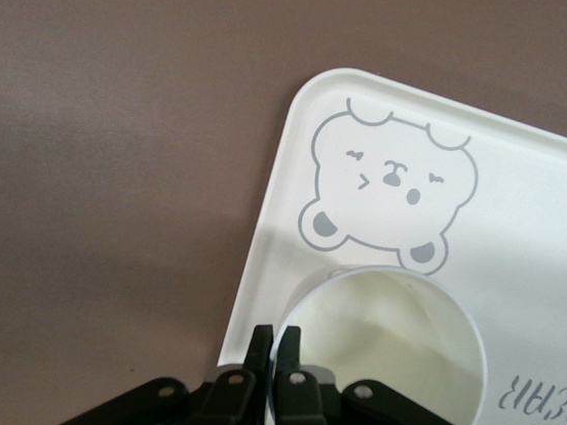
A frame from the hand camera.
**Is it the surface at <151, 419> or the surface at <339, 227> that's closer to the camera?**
the surface at <151, 419>

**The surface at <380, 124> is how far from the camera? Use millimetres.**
232 mm

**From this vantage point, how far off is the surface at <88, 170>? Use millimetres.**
233 mm

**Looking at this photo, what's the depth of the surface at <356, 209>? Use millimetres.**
235 mm

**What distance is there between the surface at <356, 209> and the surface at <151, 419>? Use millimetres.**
162 mm

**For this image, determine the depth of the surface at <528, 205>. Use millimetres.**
238 mm

